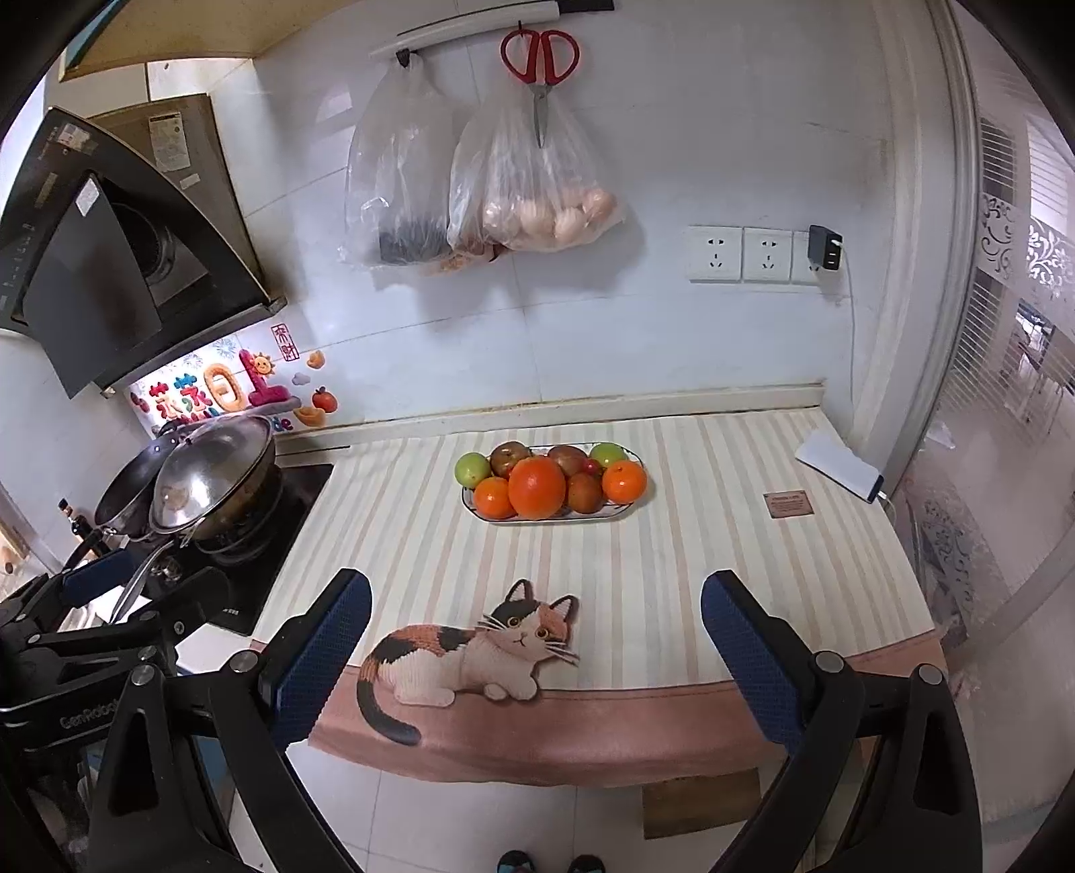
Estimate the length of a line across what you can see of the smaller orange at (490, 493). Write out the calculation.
Real span ≈ 6.2 cm
Endpoints: (486, 478), (498, 520)
Apparent span = √((498 - 486)² + (520 - 478)²) = 44 px
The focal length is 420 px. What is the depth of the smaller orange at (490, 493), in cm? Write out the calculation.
Distance from the camera = focal length × real span / apparent span = 420 × 6.2 / 44 = 59.2 cm
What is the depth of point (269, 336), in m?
0.681
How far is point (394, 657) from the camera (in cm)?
46.6
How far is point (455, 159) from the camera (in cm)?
40.1
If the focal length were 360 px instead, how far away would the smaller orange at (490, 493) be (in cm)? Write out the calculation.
Distance from the camera = focal length × real span / apparent span = 360 × 6.2 / 44 = 50.7 cm
